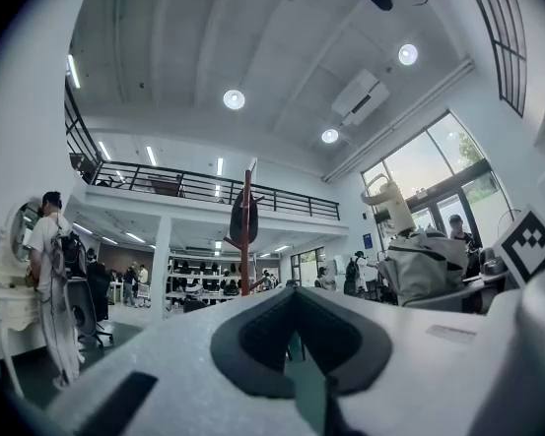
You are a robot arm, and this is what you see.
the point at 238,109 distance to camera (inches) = 153.5
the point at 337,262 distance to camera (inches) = 175.4
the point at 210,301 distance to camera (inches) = 120.7
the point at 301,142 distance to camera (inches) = 192.2
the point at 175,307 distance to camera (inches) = 109.5
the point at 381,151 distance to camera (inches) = 153.2
